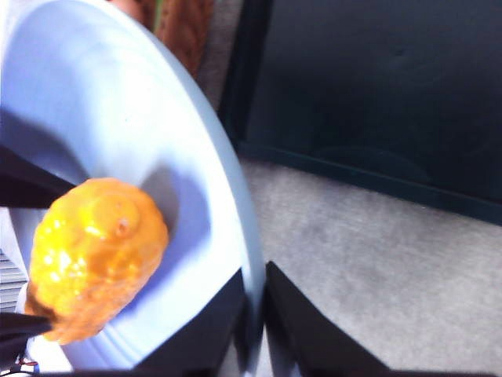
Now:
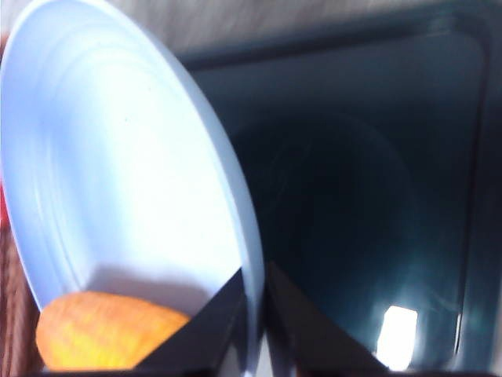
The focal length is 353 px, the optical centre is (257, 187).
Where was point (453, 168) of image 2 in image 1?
out of view
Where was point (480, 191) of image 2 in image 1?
out of view
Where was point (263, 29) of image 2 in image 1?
out of view
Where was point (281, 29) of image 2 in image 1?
out of view
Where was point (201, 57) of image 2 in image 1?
out of view
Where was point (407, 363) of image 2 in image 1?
out of view
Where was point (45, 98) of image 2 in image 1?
out of view
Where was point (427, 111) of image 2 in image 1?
out of view
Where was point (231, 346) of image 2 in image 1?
on the gripper
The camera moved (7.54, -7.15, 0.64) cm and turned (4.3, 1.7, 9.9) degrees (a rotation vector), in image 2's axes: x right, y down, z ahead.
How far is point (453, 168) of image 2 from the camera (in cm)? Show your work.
In image 1: out of view, so can't triangulate
Estimated depth ~ 14.8 cm
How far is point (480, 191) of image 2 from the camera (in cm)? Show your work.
In image 1: out of view, so can't triangulate
Estimated depth ~ 14.1 cm
